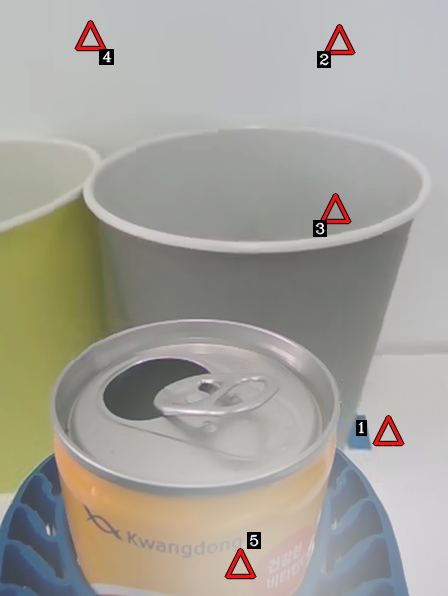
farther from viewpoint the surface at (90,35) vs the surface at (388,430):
surface at (388,430)
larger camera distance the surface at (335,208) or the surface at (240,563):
surface at (335,208)
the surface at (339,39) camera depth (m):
0.362
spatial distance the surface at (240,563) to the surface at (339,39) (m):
0.370
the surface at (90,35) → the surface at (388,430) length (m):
0.396
